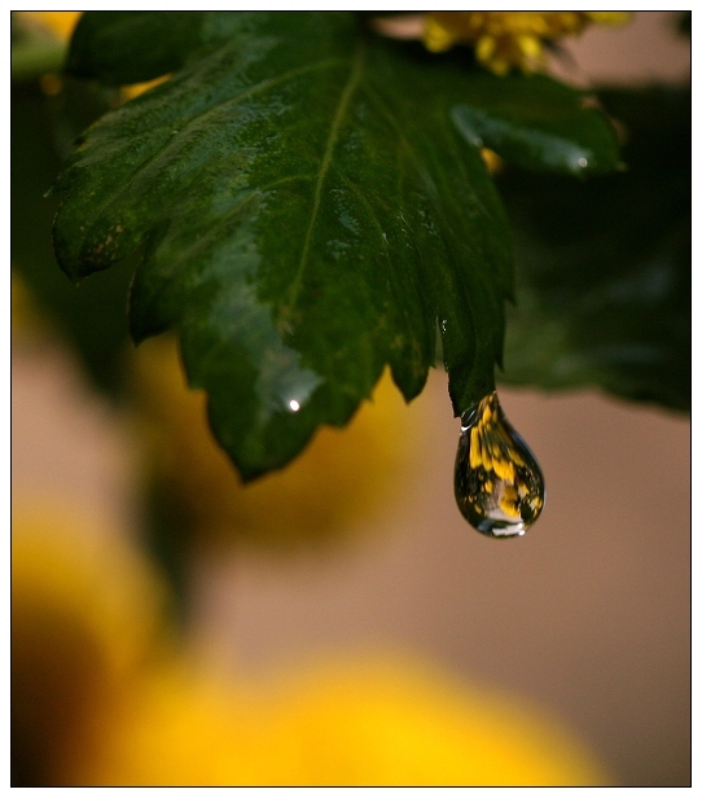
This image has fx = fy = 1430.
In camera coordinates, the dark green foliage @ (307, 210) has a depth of 2.5 inches.
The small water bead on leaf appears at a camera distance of 2.9 inches.
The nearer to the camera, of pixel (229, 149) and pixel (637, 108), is pixel (229, 149).
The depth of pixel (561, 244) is 3.7 inches.
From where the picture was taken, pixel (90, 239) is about 2.6 inches away.
